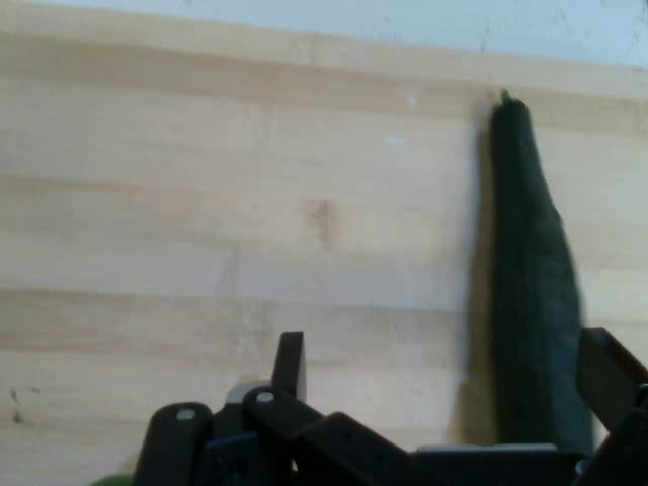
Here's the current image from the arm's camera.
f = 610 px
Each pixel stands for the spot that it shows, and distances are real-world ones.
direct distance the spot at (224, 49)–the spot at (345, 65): 2.3 in
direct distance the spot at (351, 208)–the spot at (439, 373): 3.1 in
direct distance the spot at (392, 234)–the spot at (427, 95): 3.1 in
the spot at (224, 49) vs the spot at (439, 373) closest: the spot at (439, 373)
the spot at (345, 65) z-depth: 11.8 in
